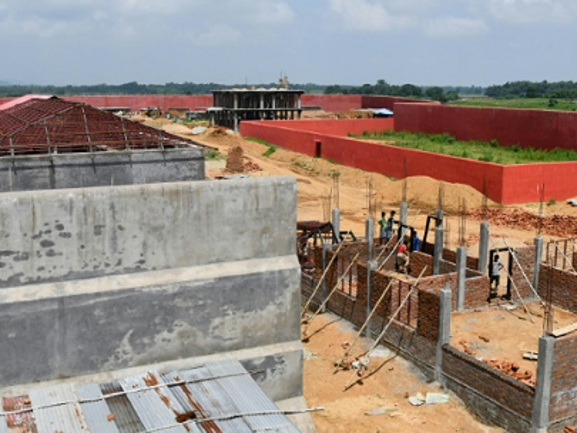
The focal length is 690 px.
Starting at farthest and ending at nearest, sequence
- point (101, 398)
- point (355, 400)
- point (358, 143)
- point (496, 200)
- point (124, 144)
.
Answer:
point (358, 143), point (496, 200), point (124, 144), point (355, 400), point (101, 398)

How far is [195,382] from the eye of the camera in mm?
8848

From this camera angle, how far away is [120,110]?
2770 inches

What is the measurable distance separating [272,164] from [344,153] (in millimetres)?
4762

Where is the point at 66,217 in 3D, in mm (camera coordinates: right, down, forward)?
(-2819, 11, 8807)

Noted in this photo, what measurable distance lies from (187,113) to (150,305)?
65.2 m

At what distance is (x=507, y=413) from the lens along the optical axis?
1092 cm

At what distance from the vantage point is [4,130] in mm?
15293

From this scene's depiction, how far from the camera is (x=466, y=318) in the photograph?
15.5 metres

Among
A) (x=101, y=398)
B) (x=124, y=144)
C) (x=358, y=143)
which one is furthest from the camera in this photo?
(x=358, y=143)

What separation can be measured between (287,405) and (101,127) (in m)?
8.13

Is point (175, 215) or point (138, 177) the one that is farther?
point (138, 177)

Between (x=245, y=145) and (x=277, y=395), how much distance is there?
37.2 metres

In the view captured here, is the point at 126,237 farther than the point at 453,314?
No

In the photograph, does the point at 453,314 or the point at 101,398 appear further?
the point at 453,314

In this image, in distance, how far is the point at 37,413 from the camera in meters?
7.74

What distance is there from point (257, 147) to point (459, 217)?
21654 millimetres

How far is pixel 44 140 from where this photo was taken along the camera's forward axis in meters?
14.4

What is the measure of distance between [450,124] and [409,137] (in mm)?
3069

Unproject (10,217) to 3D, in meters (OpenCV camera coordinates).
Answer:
(-3.41, 0.01, 8.53)

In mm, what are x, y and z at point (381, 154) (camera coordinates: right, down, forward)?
(4677, -3122, 35135)

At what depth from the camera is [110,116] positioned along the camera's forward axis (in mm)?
16596

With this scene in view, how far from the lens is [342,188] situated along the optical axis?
114 ft
